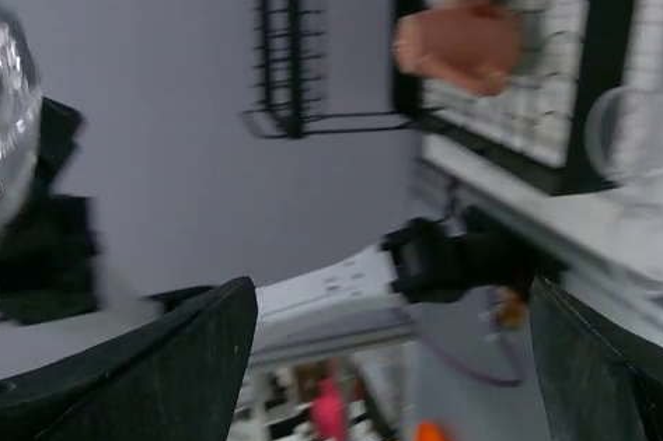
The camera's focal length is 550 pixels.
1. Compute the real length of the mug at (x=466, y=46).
I make the mug at (x=466, y=46) about 125 mm.
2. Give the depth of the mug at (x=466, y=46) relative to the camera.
I'd say 535 mm.
